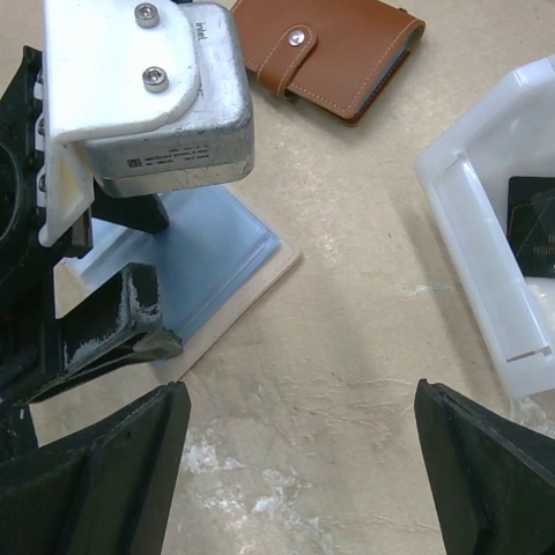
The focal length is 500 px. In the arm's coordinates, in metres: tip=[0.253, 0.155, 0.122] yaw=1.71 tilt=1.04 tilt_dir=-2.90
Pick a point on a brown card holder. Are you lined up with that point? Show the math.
Brown card holder: at (325, 46)
Where the gripper would land if lowered vertically: (341, 382)
Gap right in the picture: about -0.004 m
Gap up in the picture: about 0.184 m
Picture right, in the arm's axes = (cos(yaw), sin(yaw)) = (cos(1.71), sin(1.71)) = (-0.139, 0.990)
Picture up, in the arm's axes = (-sin(yaw), cos(yaw)) = (-0.990, -0.139)
Move = gap right * picture right + gap up * picture up = -0.004 * (-0.139, 0.990) + 0.184 * (-0.990, -0.139) = (-0.182, -0.030) m
Goal = tip + move = (0.253, 0.155) + (-0.182, -0.030) = (0.071, 0.125) m
Length of the move = sqrt((-0.182)^2 + (-0.030)^2) = 0.184 m
Lined up (within 0.02 m)? 0.184 >= 0.02, so no
